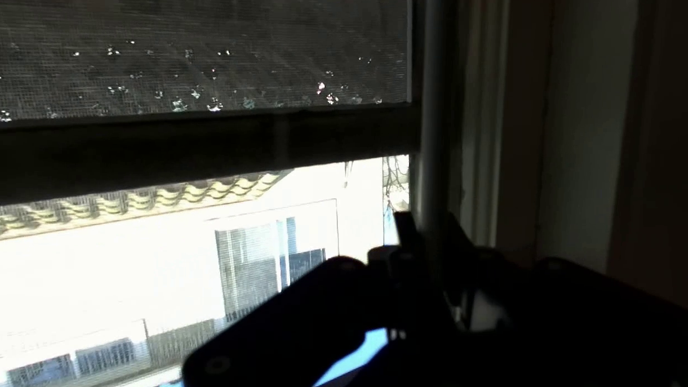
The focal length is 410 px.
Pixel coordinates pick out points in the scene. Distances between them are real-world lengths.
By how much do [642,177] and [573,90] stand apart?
60mm

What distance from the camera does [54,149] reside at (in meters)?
0.145

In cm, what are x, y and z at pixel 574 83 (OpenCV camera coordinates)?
(12.8, -6.2, 22.6)

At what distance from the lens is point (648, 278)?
23.9 cm

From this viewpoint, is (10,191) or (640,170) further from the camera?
(640,170)

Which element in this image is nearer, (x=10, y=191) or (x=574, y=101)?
(x=10, y=191)

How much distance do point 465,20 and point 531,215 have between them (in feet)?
0.405

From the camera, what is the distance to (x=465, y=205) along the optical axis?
0.248 metres

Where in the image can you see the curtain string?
(434,104)

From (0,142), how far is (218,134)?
7.3 cm

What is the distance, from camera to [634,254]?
22.9 cm

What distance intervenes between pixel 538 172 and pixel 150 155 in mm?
213

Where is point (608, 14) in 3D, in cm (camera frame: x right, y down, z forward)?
(13.5, -9.1, 20.7)

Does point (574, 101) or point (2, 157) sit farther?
point (574, 101)

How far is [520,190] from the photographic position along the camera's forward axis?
0.796 ft

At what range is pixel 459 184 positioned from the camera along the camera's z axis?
252 millimetres

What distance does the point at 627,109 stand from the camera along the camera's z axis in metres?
0.207

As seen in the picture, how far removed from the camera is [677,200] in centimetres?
23.7
